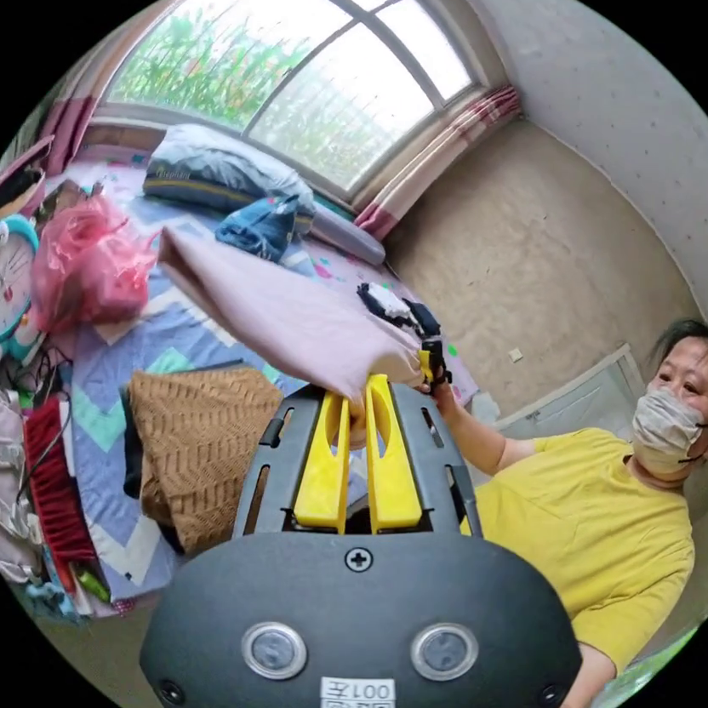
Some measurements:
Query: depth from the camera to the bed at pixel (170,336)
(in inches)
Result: 18.5 inches
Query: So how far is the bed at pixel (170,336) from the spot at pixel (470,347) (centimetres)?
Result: 191.1 centimetres
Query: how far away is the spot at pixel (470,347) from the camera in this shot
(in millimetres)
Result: 1804 millimetres
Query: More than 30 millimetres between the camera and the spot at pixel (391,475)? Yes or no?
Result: yes
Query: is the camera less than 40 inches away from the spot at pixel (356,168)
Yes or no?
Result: no
